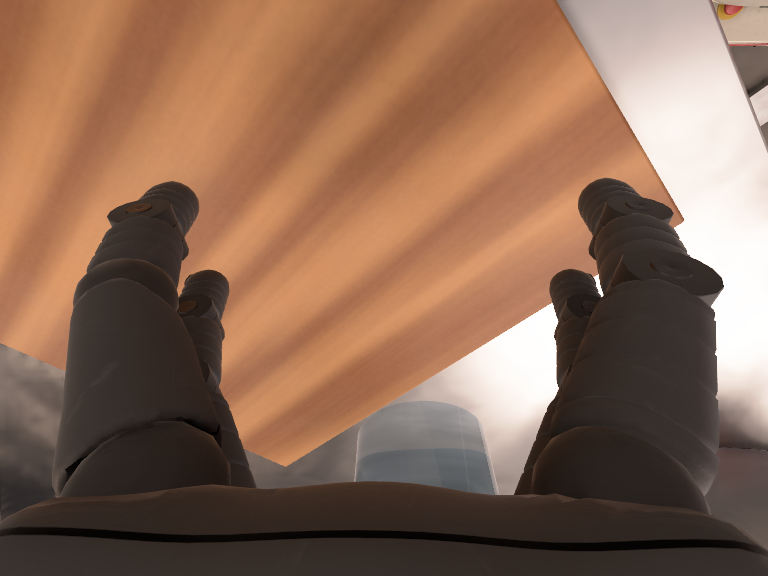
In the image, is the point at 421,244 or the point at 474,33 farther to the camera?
the point at 421,244

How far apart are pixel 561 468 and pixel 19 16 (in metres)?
0.219

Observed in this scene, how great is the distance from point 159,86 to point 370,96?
0.086 metres

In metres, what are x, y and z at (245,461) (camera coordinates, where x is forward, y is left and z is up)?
(0.086, 0.034, -0.042)

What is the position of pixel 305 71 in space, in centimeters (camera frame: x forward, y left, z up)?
(14.1, 3.1, 8.6)

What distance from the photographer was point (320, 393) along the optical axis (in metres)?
0.263

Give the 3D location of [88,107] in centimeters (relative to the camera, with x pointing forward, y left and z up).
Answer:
(15.0, 12.5, 7.6)

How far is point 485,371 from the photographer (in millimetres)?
279

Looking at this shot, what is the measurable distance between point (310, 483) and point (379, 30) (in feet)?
1.364

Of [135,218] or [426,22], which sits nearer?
[135,218]

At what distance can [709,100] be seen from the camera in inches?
6.50

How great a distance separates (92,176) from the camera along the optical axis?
16.8 cm

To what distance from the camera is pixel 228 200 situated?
0.572ft

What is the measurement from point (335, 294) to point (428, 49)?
0.128 m

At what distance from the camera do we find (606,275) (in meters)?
0.084

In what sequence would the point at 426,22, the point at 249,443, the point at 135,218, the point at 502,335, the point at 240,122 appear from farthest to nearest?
the point at 249,443 > the point at 502,335 > the point at 240,122 > the point at 426,22 > the point at 135,218

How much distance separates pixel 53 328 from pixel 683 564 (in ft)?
1.013

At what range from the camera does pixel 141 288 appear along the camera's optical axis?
0.070 meters

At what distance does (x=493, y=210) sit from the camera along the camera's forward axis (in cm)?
17.5

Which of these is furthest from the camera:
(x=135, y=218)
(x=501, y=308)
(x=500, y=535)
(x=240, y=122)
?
(x=501, y=308)

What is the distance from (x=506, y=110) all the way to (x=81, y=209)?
0.684 ft

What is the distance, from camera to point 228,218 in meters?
0.180
